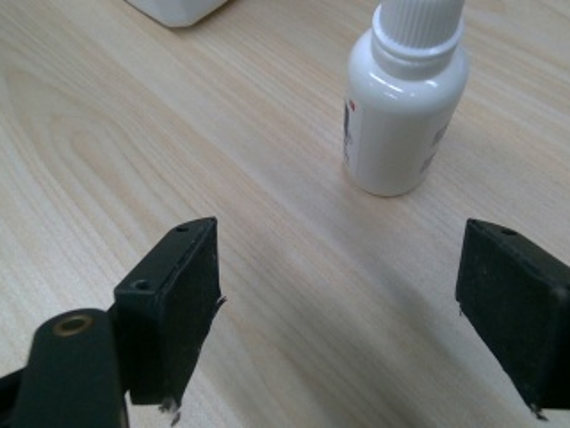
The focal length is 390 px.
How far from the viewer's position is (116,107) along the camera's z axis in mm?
165

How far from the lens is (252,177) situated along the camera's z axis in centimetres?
14.6

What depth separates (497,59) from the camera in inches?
6.14

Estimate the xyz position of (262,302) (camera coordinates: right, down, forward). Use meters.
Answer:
(-0.007, 0.029, 0.128)

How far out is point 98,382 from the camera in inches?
2.00

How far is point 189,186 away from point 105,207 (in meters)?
0.032

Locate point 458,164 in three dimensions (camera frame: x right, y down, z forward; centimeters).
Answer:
(6.4, -1.8, 14.0)

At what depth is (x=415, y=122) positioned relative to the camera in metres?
0.098

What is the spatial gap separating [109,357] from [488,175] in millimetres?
133

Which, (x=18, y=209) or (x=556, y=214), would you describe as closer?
(x=556, y=214)

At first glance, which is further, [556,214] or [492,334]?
[556,214]

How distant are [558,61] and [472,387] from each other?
0.438 ft

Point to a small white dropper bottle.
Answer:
(405, 115)

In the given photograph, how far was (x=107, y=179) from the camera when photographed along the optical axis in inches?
6.00

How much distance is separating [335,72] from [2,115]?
14.4 centimetres

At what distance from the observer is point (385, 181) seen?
0.126 meters

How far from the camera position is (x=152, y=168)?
152 millimetres

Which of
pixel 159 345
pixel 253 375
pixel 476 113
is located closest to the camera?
pixel 159 345
